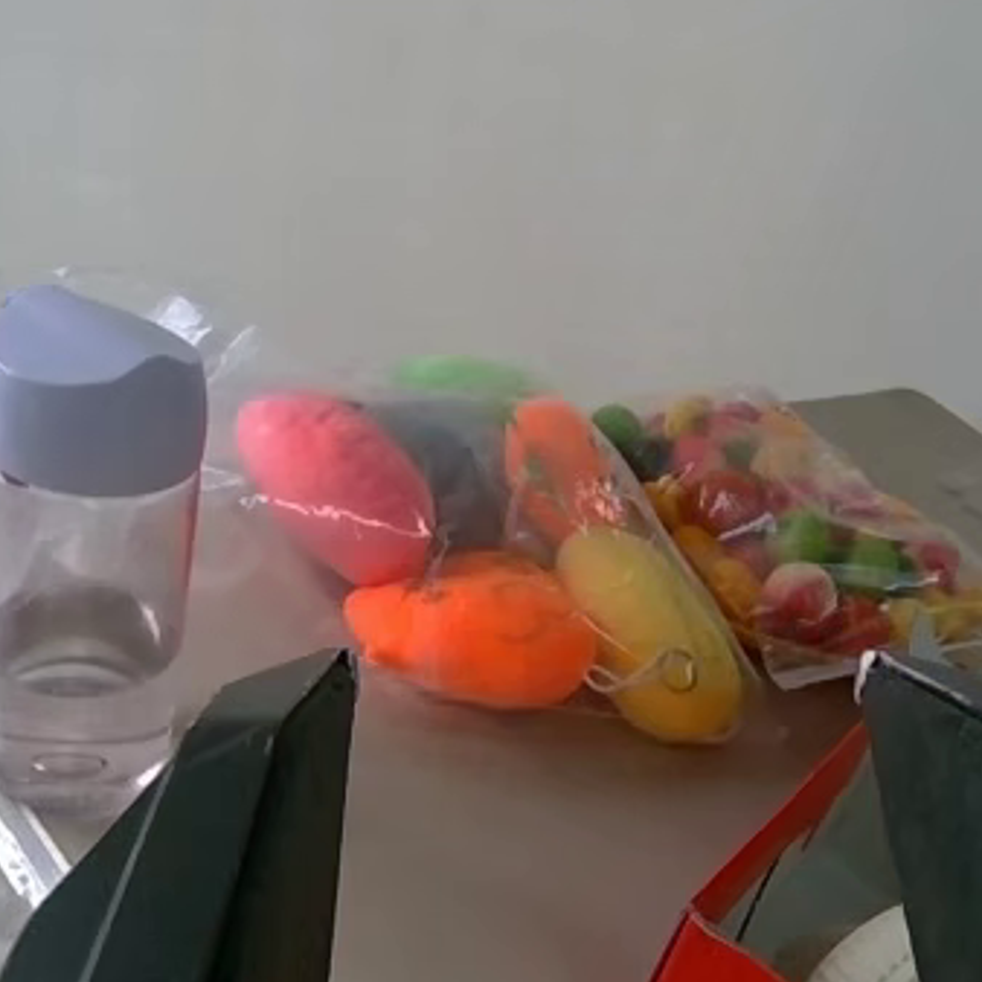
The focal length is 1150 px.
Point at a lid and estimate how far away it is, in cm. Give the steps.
Location: (94, 393)
Opposite edges: (84, 495), (102, 304)
Span in pixels = sqrt((102 - 84)**2 + (495 - 304)**2) = 192 px
Real span ~ 5.4 cm
Depth = focal length * real span / span in pixels = 1150 * 5.4 / 192 = 32.3 cm
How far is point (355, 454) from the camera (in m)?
0.42
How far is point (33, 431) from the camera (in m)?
0.30
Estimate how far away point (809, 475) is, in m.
0.56
